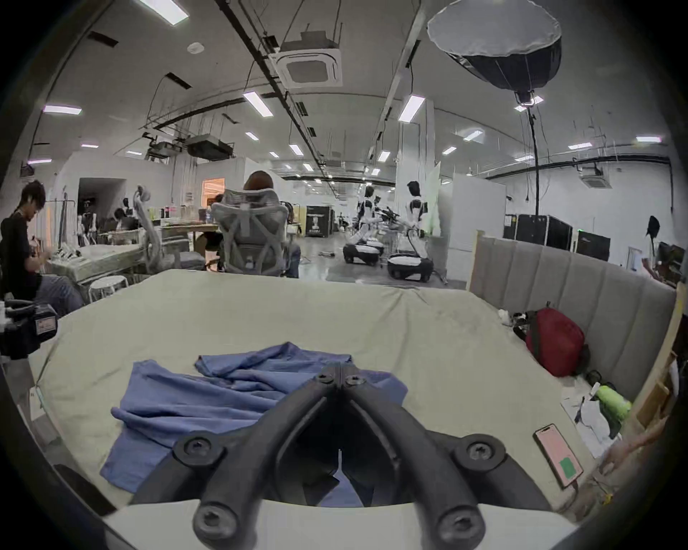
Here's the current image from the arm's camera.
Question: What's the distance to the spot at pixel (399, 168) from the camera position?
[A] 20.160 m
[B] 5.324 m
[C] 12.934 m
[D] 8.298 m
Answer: [B]

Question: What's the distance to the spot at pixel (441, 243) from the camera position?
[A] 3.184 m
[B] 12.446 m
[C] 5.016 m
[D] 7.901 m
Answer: [A]

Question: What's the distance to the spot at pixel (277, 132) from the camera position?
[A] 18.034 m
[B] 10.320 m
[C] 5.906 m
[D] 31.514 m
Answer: [C]

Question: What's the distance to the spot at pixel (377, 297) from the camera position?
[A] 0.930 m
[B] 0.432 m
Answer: [A]

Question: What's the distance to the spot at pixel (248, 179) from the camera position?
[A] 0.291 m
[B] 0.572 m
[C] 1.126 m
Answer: [C]

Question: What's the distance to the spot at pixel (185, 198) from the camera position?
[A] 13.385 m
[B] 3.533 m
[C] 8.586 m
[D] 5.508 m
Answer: [D]

